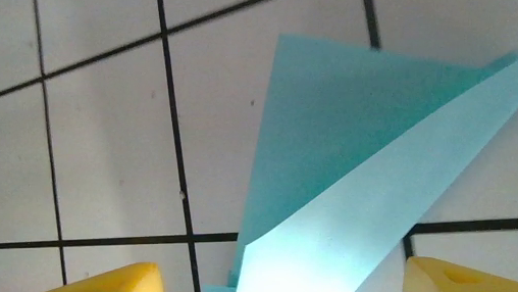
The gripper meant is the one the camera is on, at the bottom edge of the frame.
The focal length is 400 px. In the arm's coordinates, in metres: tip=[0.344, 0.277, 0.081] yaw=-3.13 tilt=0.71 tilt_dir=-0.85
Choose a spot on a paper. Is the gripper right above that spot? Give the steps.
Paper: at (355, 149)
Going straight down, the gripper lands at: (348, 242)
Error right in the image ~ -0.003 m
Error up in the image ~ 0.031 m
Image right, in the arm's axes = (cos(yaw), sin(yaw)) = (cos(-3.13), sin(-3.13)) = (-1.000, -0.012)
Image up, in the arm's axes = (-sin(yaw), cos(yaw)) = (0.012, -1.000)
Move = error right * image right + error up * image up = -0.003 * (-1.000, -0.012) + 0.031 * (0.012, -1.000) = (0.003, -0.031) m
Target = tip + move = (0.344, 0.277) + (0.003, -0.031) = (0.347, 0.246) m
Length of the move = sqrt(0.003**2 + (-0.031)**2) = 0.031 m
Lined up (within 0.02 m)? 0.031 >= 0.02, so no
